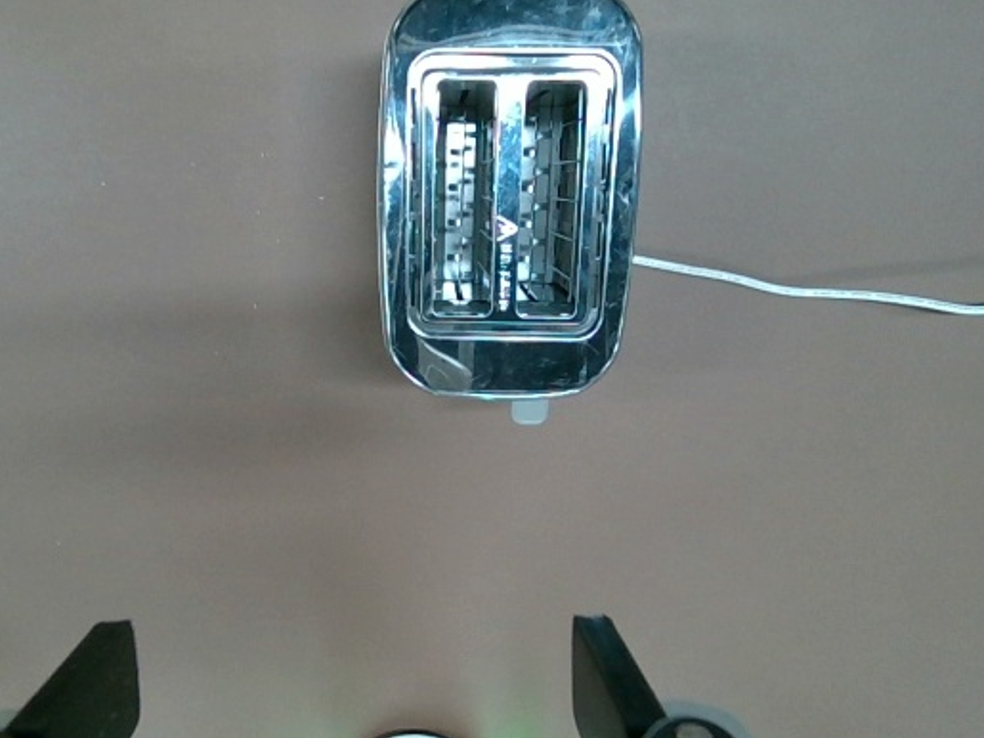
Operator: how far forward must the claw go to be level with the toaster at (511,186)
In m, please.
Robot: About 0.286 meters, forward only.
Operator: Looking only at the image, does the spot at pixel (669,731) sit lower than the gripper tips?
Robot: Yes.
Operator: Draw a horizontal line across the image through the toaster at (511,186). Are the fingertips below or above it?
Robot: The fingertips appear below the toaster at (511,186) in the image.
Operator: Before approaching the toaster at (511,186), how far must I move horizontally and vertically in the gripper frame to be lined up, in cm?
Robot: Go 7.6 centimeters right and 13.1 centimeters up.
